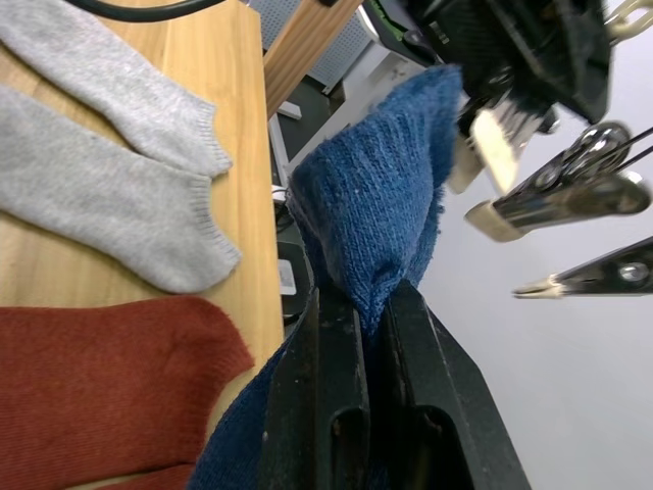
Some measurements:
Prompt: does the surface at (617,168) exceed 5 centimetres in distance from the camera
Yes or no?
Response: Yes

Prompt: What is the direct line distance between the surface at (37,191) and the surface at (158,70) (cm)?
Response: 14.6 centimetres

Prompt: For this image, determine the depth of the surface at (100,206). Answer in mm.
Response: 229 millimetres

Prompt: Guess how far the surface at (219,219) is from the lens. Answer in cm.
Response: 28.6 centimetres

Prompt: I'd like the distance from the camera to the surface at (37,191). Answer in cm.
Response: 21.0 centimetres

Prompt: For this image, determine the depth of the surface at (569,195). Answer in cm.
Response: 13.4 centimetres

